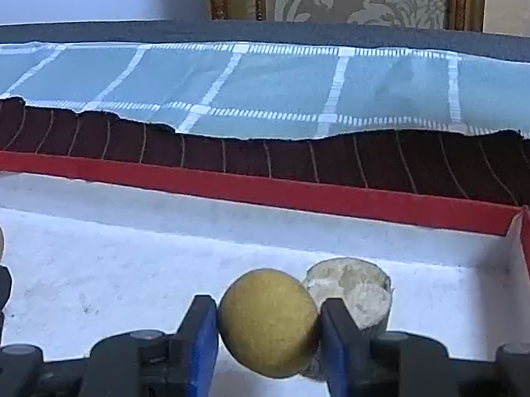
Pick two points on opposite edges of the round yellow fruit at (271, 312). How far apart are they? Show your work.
Real span ≈ 2.5 cm
Opposite edges: (252, 370), (285, 273)
Span in pixels = √((285 - 252)² + (370 - 273)²) = 102 px
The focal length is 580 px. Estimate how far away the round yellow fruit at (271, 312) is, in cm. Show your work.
Distance = focal length × real span / span in pixels = 580 × 2.5 / 102 = 14.2 cm
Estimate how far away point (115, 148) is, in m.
0.36
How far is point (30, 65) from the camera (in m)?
0.51
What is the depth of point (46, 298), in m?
0.25
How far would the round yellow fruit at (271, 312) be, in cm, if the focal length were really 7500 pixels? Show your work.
Distance = focal length × real span / span in pixels = 7500 × 2.5 / 102 = 183.8 cm
